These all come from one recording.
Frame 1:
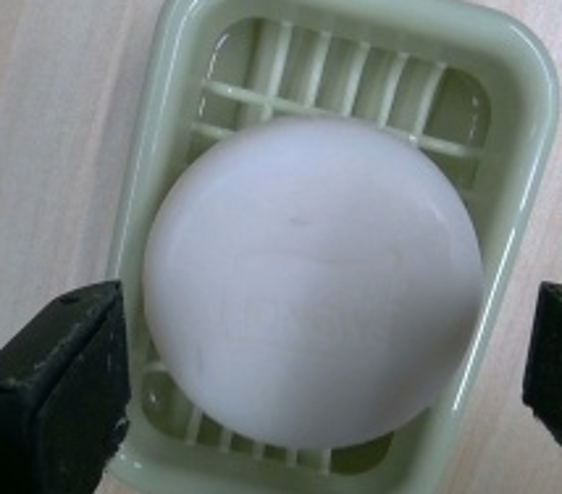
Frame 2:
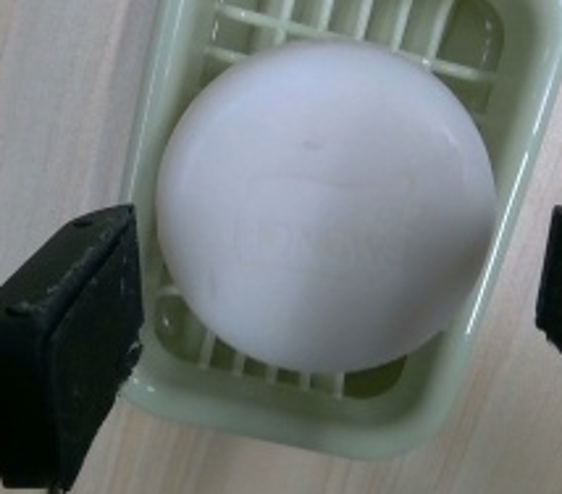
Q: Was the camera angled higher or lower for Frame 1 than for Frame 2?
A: Higher.
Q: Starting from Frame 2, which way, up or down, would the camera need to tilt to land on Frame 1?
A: Up.
